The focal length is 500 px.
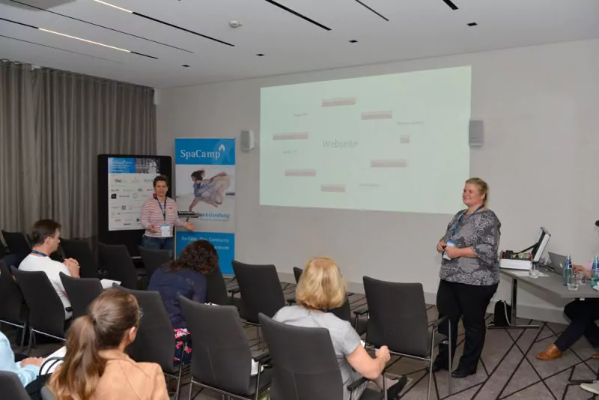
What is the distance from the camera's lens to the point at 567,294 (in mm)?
3797

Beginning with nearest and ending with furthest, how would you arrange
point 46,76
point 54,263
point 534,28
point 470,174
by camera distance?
point 54,263, point 534,28, point 470,174, point 46,76

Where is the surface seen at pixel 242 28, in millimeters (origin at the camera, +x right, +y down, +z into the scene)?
(-555, -1658, 4875)

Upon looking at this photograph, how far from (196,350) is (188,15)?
3012 millimetres

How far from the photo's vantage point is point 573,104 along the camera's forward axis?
17.3 ft

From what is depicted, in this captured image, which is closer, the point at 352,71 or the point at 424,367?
the point at 424,367

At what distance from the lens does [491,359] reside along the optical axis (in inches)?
168

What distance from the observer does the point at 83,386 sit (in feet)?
5.66

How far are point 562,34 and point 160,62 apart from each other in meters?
4.61

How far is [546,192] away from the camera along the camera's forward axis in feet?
17.9

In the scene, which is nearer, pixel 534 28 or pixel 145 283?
pixel 534 28

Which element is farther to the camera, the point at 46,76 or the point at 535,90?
the point at 46,76

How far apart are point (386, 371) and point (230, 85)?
518 cm

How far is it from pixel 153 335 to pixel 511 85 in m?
4.65

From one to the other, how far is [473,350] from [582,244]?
7.53ft

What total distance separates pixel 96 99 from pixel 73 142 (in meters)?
0.80

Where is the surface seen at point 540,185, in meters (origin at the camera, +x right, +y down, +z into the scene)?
(2.63, -0.16, 5.47)

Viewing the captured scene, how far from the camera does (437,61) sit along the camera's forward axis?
6004mm

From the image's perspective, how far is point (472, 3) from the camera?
13.4 feet

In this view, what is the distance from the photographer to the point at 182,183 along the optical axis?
26.4ft

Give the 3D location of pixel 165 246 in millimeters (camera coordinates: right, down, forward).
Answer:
(-1760, 603, 6586)

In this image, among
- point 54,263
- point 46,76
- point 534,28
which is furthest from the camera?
point 46,76

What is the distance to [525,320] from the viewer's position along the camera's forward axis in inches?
215
